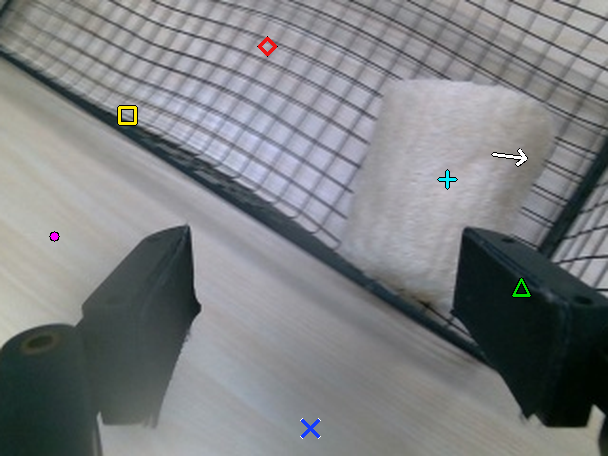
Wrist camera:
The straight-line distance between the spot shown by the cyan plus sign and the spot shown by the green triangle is seventy-four millimetres.
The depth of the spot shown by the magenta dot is two hundred forty millimetres.
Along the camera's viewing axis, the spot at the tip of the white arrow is one hundred forty-five millimetres out.
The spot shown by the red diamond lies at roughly two hundred thirty-five millimetres from the camera.
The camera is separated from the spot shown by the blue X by one hundred ninety-eight millimetres.
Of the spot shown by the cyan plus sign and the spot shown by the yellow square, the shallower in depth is the spot shown by the cyan plus sign.
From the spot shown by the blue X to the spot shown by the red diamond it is two hundred five millimetres.
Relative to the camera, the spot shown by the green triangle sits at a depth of seventy-seven millimetres.
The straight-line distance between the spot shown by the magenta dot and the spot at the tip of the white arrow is two hundred forty-seven millimetres.
